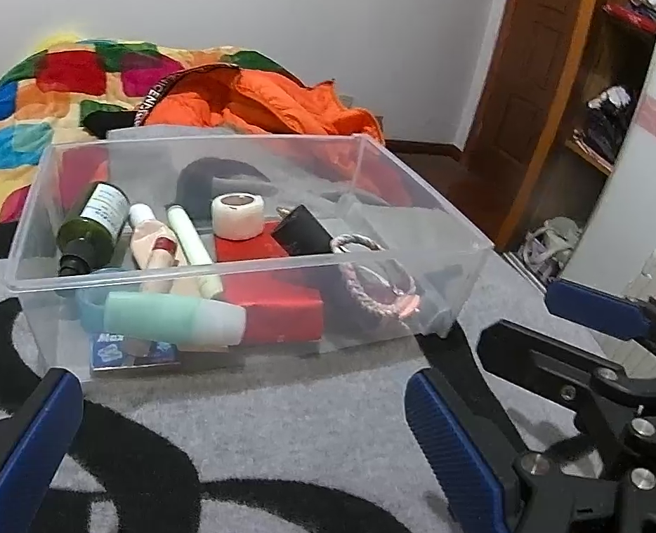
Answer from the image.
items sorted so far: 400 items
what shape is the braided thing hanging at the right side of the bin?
a round loop
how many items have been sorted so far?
400 items
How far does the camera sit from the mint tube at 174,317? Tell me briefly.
189 mm or so.
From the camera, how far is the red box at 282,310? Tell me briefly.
About 214 mm from the camera.
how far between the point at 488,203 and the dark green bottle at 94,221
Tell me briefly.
roughly 2226 mm
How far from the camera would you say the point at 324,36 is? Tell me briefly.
Close to 1802 mm.
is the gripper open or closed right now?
it's open
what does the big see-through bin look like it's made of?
clear plastic
